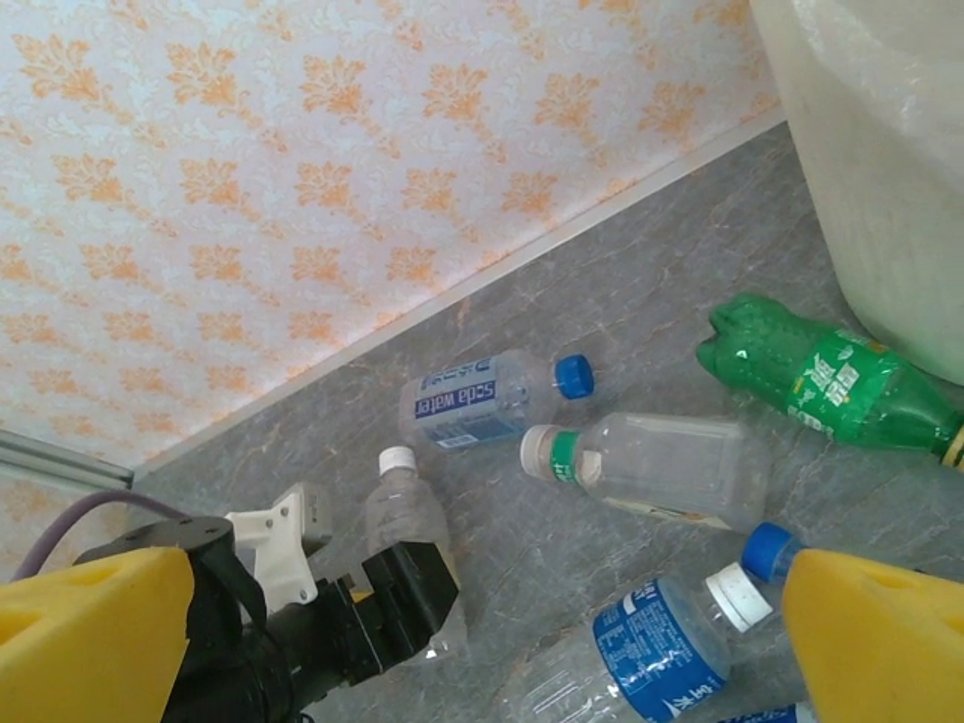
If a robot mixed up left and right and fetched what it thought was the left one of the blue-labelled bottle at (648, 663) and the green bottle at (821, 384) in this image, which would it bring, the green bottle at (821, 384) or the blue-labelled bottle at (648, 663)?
The green bottle.
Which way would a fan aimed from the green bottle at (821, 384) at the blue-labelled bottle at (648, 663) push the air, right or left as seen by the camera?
Left.
